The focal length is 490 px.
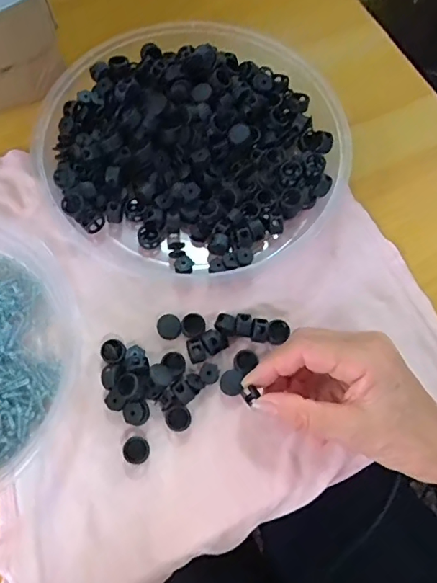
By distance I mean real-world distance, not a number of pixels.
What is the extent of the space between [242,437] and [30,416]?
140 millimetres

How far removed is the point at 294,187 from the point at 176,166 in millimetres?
92

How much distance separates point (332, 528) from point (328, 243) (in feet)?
0.756

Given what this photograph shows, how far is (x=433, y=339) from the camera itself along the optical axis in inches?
14.23

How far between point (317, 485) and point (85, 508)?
15.1cm

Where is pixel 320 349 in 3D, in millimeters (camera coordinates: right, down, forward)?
(62, 35, 300)

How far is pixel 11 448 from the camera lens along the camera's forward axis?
0.312 metres

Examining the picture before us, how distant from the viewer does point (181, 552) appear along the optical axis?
1.009 ft

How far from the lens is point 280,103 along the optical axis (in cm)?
40.2

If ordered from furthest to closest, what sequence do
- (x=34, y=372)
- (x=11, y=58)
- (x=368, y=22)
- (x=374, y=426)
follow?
(x=368, y=22), (x=11, y=58), (x=34, y=372), (x=374, y=426)

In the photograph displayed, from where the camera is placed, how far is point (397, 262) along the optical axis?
377 mm

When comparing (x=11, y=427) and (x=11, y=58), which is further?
(x=11, y=58)

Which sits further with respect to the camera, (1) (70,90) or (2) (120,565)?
(1) (70,90)

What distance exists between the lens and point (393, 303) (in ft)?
1.211

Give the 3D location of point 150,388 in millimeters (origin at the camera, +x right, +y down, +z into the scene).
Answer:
(-45, 64, 325)

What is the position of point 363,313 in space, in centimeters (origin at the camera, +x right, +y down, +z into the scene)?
(10.8, 1.6, 36.8)

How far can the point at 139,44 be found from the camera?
40.6 cm

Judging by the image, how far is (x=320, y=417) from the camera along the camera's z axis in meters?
0.298

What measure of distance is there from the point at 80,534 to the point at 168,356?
0.122 m

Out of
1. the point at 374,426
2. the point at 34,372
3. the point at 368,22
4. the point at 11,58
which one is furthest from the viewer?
the point at 368,22

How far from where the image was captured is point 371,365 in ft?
0.955

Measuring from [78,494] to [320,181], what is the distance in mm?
275

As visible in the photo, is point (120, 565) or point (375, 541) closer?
point (120, 565)
